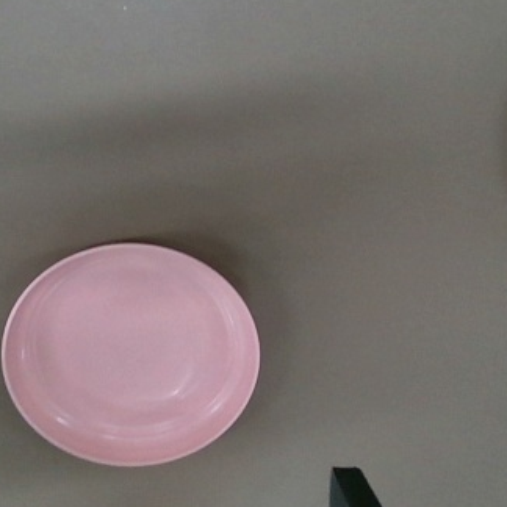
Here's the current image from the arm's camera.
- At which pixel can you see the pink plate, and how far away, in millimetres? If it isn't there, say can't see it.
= (130, 352), 490 mm
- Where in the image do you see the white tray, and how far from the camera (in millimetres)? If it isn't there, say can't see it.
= can't see it
